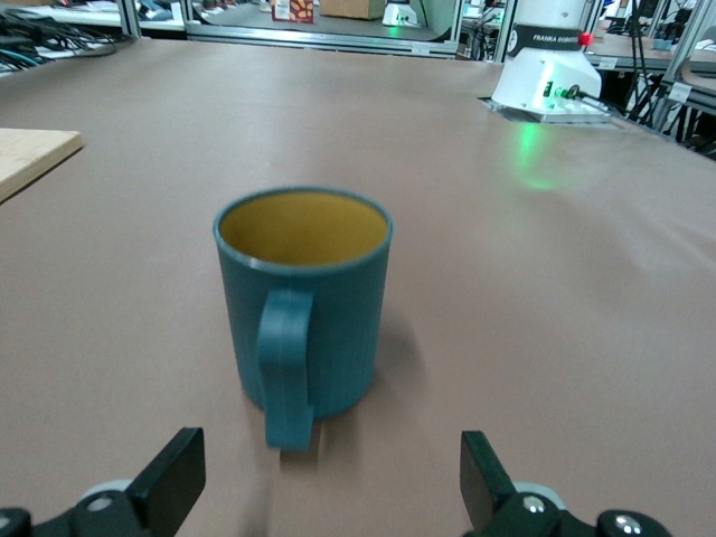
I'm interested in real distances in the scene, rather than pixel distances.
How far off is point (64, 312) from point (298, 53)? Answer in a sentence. Taking depth into account, point (298, 53) and point (64, 312) are 127.3 centimetres apart.
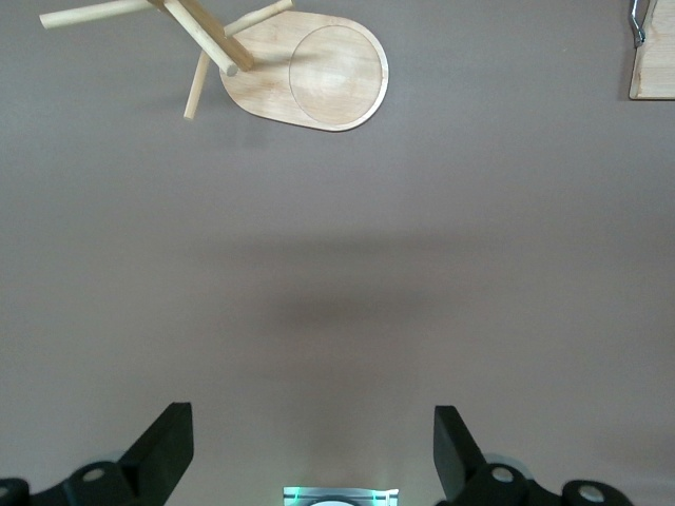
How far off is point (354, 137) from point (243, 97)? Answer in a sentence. Taking depth into account, point (243, 97) and point (354, 137) are 15.4 centimetres apart.
